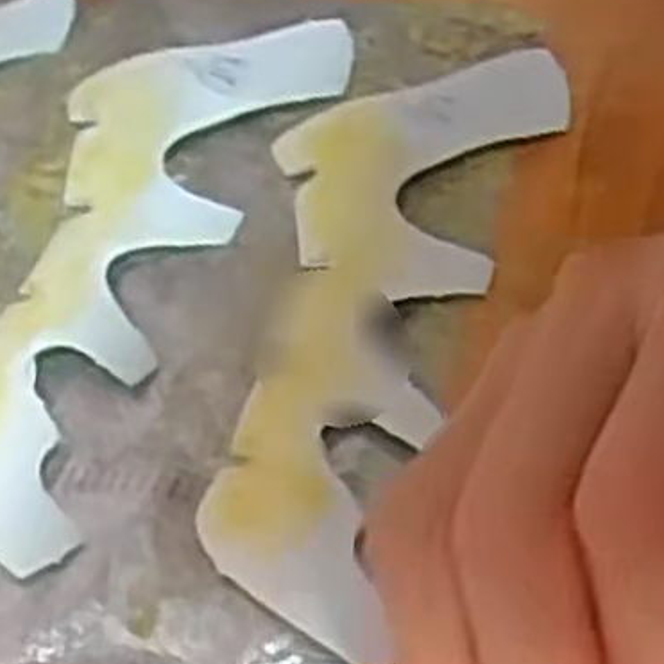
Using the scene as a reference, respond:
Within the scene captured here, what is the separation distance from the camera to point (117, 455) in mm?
368

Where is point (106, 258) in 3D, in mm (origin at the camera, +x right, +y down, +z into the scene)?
(-66, -22, 405)

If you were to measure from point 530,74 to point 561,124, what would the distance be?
23 mm

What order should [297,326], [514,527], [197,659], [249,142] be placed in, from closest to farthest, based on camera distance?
[514,527] → [197,659] → [297,326] → [249,142]

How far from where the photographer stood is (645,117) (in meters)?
0.447

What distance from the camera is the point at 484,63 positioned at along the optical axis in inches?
17.63

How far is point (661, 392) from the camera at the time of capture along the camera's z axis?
0.666ft

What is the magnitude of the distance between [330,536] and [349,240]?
3.92 inches

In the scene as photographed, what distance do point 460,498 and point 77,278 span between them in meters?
0.219

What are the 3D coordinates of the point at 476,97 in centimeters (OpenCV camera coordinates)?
(4.6, -7.4, 43.8)

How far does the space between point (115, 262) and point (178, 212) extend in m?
0.026

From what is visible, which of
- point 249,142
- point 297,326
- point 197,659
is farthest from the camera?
point 249,142

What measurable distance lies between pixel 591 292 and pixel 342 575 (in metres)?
0.134

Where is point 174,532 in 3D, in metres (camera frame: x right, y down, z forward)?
(-0.039, 0.050, 0.347)

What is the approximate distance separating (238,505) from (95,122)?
0.156m

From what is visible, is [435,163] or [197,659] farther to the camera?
[435,163]

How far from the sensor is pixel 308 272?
0.401 meters

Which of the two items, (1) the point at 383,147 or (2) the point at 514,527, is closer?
(2) the point at 514,527

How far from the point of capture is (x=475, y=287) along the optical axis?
39.5 cm

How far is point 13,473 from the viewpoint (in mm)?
358

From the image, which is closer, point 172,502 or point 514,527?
point 514,527

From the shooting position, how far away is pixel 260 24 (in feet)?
1.528

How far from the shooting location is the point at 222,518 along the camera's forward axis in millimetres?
342
